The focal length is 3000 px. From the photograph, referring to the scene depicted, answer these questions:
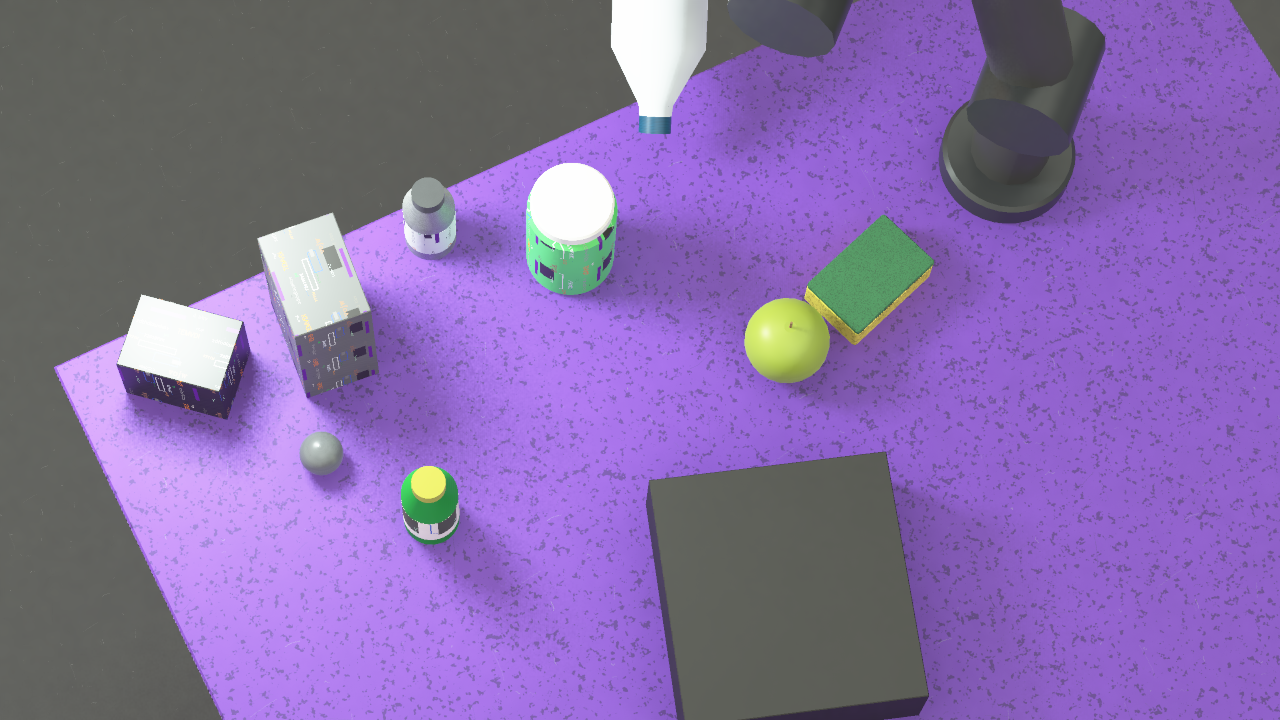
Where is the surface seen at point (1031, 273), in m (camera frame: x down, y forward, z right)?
(-0.081, 2.824, 0.368)

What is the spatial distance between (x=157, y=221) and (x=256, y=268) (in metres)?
0.138

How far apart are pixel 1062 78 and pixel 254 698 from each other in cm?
89.7

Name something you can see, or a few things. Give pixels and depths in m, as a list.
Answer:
- ball (321,453): 2.696 m
- box (319,304): 2.614 m

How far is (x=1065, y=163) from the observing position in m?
2.826

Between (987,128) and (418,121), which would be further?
(418,121)

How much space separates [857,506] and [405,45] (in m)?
1.333

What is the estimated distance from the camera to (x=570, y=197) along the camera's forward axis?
2.687 meters

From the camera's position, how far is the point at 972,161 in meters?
2.823

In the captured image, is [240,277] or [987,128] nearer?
[987,128]

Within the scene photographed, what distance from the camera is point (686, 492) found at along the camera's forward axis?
8.727 ft

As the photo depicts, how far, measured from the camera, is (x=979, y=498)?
2.746 meters

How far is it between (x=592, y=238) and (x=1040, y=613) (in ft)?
1.729

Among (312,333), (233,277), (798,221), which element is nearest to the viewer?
(312,333)

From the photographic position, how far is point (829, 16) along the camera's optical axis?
248.1cm

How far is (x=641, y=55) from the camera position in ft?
8.988

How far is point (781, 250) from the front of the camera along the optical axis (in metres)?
2.822

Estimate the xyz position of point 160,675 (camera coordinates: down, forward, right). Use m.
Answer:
(0.367, 3.497, -0.558)
